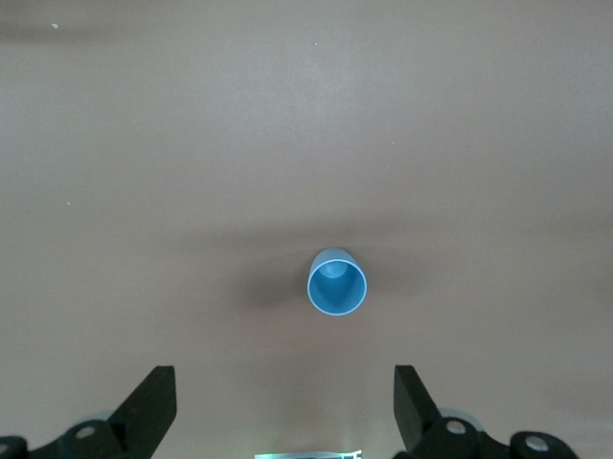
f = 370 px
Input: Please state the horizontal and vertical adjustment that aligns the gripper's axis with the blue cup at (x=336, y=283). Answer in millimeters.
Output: Move the gripper 51 mm to the right and 50 mm down.
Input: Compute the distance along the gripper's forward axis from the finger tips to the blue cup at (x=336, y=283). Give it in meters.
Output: 0.40 m forward.
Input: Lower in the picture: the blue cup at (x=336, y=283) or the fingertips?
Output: The fingertips are lower in the picture.
